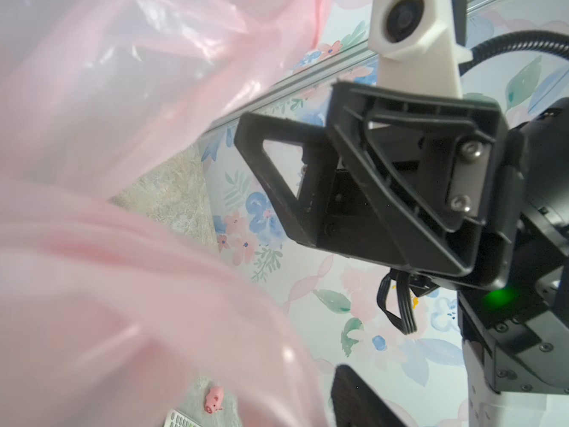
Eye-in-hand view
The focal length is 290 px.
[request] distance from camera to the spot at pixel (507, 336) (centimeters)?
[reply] 20.1 centimeters
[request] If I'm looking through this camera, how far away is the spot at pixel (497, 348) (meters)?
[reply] 0.208 meters
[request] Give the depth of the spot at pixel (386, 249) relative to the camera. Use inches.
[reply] 5.6 inches
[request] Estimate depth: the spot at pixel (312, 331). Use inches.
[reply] 28.7 inches
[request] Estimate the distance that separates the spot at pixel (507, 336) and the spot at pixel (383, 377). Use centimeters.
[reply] 56.0 centimeters
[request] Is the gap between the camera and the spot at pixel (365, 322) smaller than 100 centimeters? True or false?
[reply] True
